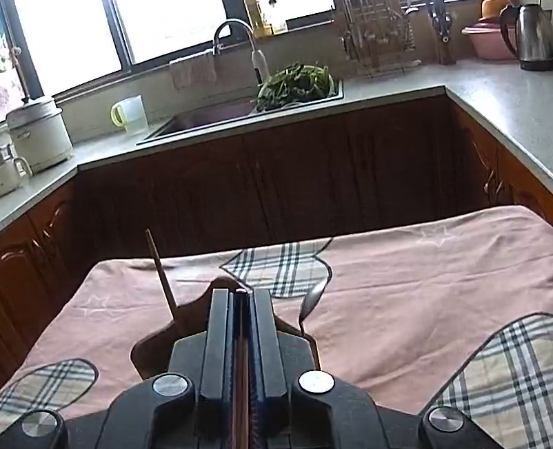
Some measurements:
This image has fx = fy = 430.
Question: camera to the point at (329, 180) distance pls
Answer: Its depth is about 1.48 metres.

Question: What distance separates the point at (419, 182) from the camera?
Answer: I'd say 1.42 metres.

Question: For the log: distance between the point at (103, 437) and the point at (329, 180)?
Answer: 1.45 metres or so.

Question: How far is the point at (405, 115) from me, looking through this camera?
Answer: About 1.32 metres from the camera.

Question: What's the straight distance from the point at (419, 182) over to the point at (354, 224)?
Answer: Approximately 0.29 metres.

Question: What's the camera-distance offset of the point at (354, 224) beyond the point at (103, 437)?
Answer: About 1.49 metres further away.

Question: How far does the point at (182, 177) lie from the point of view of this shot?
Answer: I'd estimate 1.55 metres.

